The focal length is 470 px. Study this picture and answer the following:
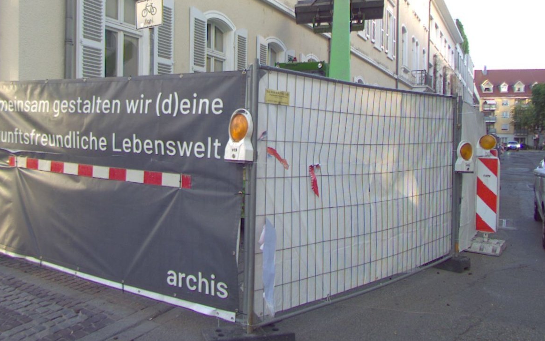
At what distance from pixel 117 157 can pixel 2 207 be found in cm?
176

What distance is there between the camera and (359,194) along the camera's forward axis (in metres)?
4.36

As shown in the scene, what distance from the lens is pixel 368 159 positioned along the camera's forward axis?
176 inches

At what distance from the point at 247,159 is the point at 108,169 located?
1457 mm

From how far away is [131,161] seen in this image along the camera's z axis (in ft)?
12.6

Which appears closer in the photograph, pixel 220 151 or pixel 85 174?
pixel 220 151

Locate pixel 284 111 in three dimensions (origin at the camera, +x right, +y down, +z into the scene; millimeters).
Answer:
(82, -432, 3561)

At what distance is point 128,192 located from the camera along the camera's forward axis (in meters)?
3.85

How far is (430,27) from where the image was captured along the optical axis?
36749 millimetres

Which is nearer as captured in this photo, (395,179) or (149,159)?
(149,159)

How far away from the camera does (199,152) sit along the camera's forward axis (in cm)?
354

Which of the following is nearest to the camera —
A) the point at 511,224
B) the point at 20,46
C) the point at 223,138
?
the point at 223,138

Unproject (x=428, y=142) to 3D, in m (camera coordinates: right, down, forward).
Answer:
(1.65, -0.30, 5.28)

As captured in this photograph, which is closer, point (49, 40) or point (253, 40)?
point (49, 40)

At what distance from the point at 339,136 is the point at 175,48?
5217 millimetres

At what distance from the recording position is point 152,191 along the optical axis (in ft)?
12.3

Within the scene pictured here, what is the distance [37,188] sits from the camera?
441cm

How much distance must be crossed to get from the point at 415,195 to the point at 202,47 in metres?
5.53

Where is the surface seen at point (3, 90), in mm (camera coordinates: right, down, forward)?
(-2860, -813, 4578)

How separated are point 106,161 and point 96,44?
3.30m

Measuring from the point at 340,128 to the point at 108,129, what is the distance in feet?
6.61

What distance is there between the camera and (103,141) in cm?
395

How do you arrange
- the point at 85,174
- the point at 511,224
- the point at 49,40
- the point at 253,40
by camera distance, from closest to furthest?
the point at 85,174
the point at 49,40
the point at 511,224
the point at 253,40
